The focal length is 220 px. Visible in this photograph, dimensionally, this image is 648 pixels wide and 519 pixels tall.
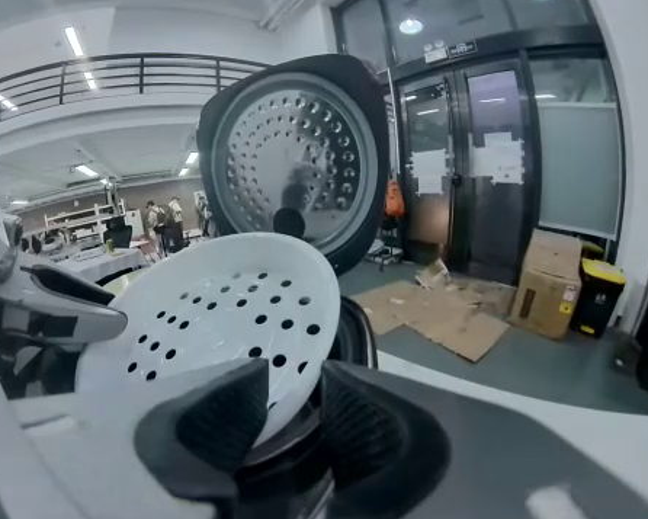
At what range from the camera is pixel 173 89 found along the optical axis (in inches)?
93.76

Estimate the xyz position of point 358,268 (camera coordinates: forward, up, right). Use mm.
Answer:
(2969, -118, 462)

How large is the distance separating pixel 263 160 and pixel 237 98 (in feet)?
0.294

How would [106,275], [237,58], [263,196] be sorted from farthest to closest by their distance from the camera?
[237,58], [106,275], [263,196]

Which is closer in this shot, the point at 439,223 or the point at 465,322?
the point at 465,322

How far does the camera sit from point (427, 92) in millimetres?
2223

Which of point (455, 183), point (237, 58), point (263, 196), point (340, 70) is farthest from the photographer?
point (237, 58)

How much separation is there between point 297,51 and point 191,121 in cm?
240.1

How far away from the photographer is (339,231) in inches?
10.25

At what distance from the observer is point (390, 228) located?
9.711ft

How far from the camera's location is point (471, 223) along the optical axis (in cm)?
237.5

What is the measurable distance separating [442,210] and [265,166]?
2.860 m

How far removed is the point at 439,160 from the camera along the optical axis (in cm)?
244.2

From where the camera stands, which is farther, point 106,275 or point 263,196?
point 106,275

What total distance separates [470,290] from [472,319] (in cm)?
60.1

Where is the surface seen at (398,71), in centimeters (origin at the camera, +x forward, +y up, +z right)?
(231.5, 242.7, 105.3)

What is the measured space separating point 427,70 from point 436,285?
8.366 ft

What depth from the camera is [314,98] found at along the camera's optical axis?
208mm

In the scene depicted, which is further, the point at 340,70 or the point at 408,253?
the point at 408,253

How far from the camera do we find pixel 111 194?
86.95 inches

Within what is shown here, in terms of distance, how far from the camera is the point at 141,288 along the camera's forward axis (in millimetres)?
193

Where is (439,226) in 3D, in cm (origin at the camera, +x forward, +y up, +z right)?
(269.3, 42.0, 149.0)

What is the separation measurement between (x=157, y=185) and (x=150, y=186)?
0.216 meters
